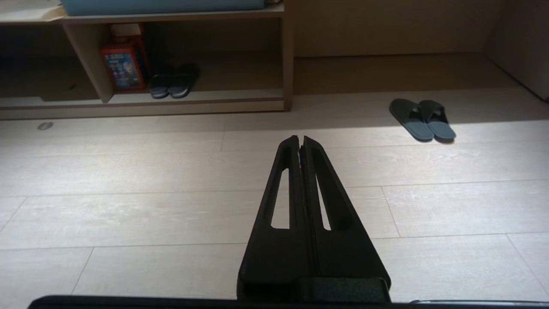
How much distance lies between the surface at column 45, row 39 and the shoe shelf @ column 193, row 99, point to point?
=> Approx. 100.7cm.
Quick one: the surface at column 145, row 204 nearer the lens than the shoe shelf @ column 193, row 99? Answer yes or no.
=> Yes.
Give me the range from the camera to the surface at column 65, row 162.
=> Approx. 107.0cm.
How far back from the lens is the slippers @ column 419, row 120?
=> Approx. 118.8cm.
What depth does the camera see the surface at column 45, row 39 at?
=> Approx. 150.4cm.
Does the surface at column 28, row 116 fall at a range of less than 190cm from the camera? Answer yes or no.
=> Yes.
